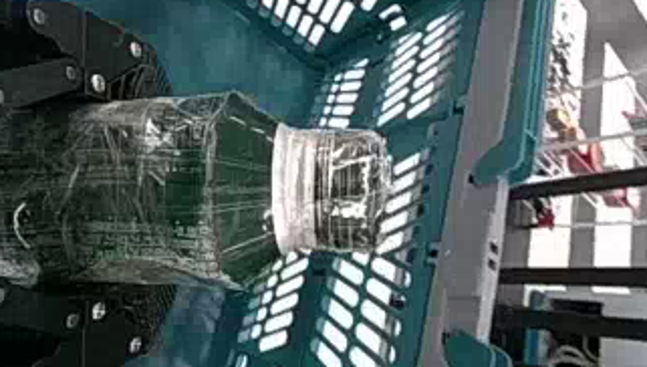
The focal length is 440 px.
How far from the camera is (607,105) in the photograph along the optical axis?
2901mm

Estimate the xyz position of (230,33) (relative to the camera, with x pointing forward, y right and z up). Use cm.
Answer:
(40.4, -8.4, 13.7)

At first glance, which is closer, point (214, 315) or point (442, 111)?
point (442, 111)

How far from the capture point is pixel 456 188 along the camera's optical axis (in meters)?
0.235

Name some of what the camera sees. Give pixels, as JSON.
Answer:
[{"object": "clear bottle", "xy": [119, 196]}, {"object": "white-ringed cap", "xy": [333, 190]}]

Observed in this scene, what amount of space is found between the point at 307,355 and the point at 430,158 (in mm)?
146

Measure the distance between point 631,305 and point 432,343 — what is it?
179.9 centimetres

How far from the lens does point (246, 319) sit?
1.157ft

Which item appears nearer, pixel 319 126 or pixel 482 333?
pixel 482 333

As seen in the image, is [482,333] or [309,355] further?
[309,355]

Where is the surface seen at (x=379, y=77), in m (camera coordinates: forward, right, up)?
(0.352, 0.045, 0.085)

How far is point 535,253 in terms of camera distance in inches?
84.21

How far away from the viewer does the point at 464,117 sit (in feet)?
0.829

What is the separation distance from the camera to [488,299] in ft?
0.663

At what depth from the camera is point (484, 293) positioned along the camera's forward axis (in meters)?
0.200

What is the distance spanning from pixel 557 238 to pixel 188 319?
236.4 cm

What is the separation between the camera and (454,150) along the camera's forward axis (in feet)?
0.832

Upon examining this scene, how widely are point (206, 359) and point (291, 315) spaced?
96 millimetres
